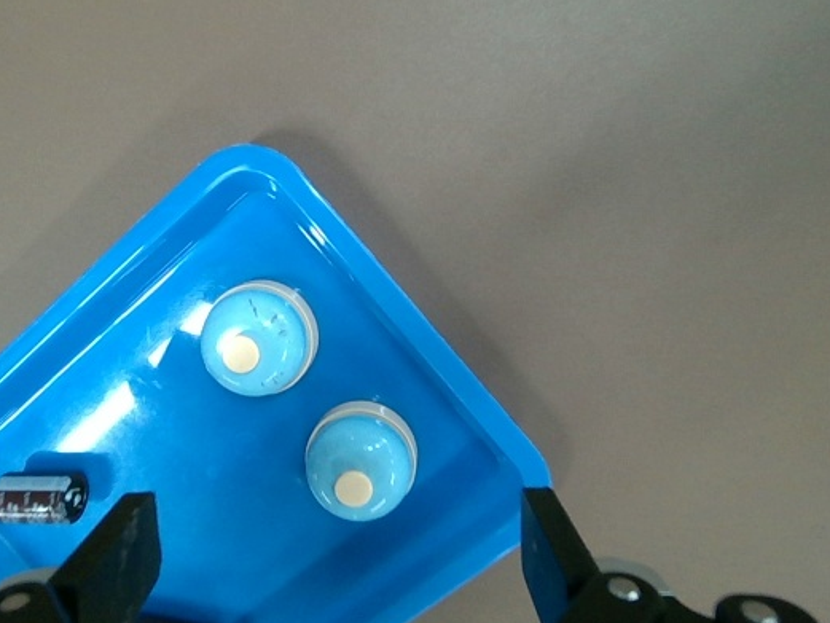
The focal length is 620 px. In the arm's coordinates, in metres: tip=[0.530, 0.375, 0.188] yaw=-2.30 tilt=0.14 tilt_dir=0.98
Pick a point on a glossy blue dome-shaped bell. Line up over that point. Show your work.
Glossy blue dome-shaped bell: at (260, 333)
Where the gripper would land: (402, 336)
Gap right in the image: about -0.072 m
Gap up in the image: about 0.008 m
Image right, in the arm's axes = (cos(yaw), sin(yaw)) = (cos(-2.30), sin(-2.30)) = (-0.666, -0.746)
Image up, in the arm's axes = (-sin(yaw), cos(yaw)) = (0.746, -0.666)
Move = gap right * image right + gap up * image up = -0.072 * (-0.666, -0.746) + 0.008 * (0.746, -0.666) = (0.054, 0.048) m
Target = tip + move = (0.530, 0.375) + (0.054, 0.048) = (0.584, 0.423) m
Length of the move = sqrt(0.054^2 + 0.048^2) = 0.072 m
Lined up to begin with (within 0.02 m)? 0.072 >= 0.02, so no
